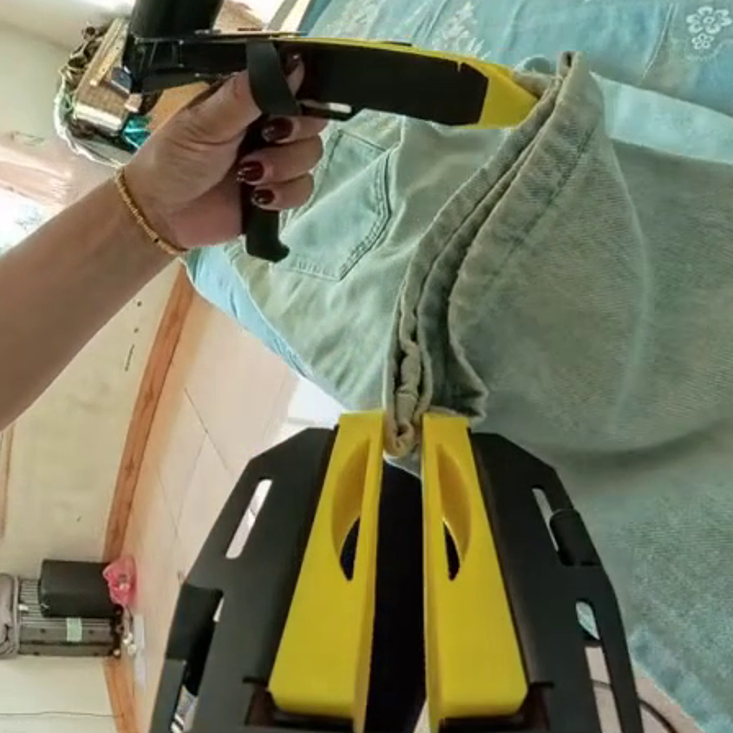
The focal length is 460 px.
[request] Is the point at column 89, row 69 in front of the point at column 462, row 665, as seen from the camera? True or false?
[reply] false
[request] Is the point at column 593, row 35 in front of the point at column 275, row 280, as seen from the camera? True or false?
[reply] true
[request] Is the point at column 64, row 128 in front of the point at column 121, row 452, as seen from the camera? True or false?
[reply] true
[request] What is the depth value of the point at column 524, row 689? A rough figure will do.
[reply] 53 millimeters
[request] Find the real distance, not the image one, between the point at column 121, row 452 and the point at column 64, row 128. A rough figure will do.
[reply] 2257 millimeters
